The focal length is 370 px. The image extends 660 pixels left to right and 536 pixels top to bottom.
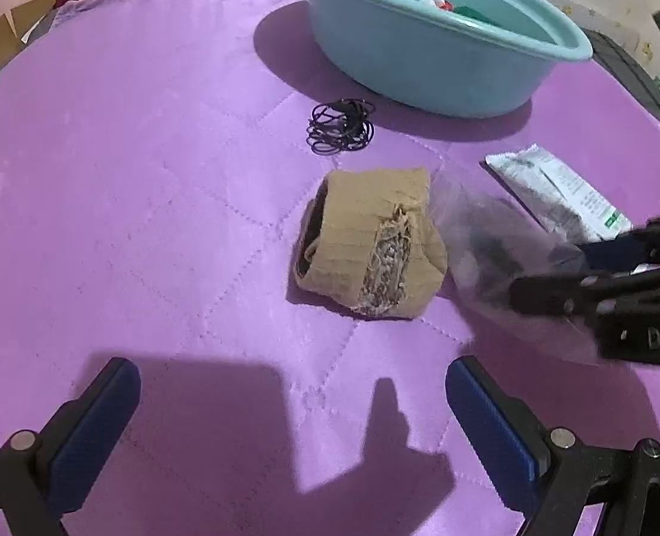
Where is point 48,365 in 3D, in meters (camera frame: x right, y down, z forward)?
(-0.128, 0.047, 0.130)

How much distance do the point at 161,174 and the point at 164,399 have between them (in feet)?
0.415

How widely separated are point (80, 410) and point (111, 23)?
40.6 cm

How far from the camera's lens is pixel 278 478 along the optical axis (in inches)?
5.13

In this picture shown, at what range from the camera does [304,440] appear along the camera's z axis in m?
0.140

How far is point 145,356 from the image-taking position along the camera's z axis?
144 millimetres

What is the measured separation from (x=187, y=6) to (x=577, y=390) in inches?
19.23

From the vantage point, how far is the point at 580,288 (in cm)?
12.8

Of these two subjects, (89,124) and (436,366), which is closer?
(436,366)

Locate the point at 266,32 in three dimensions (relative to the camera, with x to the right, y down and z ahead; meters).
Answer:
(-0.055, -0.223, 0.296)

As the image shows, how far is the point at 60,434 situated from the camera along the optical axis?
6.2cm

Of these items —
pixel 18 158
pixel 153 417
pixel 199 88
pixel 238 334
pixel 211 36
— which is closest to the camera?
pixel 153 417

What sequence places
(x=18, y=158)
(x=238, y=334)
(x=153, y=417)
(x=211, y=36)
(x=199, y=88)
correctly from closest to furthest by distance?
1. (x=153, y=417)
2. (x=238, y=334)
3. (x=18, y=158)
4. (x=199, y=88)
5. (x=211, y=36)

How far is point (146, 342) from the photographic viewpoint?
0.147m

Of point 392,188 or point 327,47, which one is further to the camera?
point 327,47

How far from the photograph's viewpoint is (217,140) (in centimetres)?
21.2

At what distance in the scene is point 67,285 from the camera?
0.150 meters

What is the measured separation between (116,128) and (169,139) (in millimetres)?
44

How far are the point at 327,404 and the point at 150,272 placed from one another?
0.103m

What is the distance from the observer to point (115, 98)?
22.1cm

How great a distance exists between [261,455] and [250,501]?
0.021 meters

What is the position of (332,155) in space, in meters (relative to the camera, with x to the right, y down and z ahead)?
(0.002, -0.069, 0.220)

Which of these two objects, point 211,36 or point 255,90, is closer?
point 255,90
